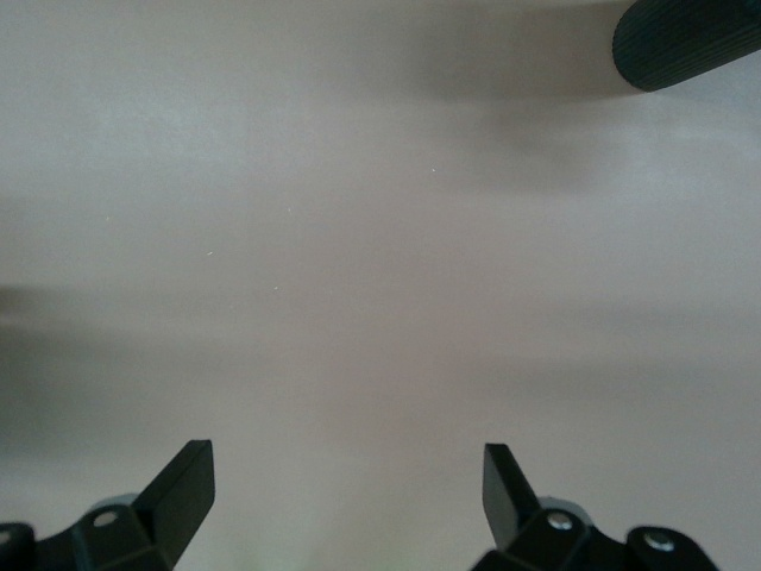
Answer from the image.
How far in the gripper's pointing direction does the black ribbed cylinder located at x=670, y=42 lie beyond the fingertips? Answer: 24.2 cm.
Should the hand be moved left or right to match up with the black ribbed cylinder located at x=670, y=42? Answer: Right.
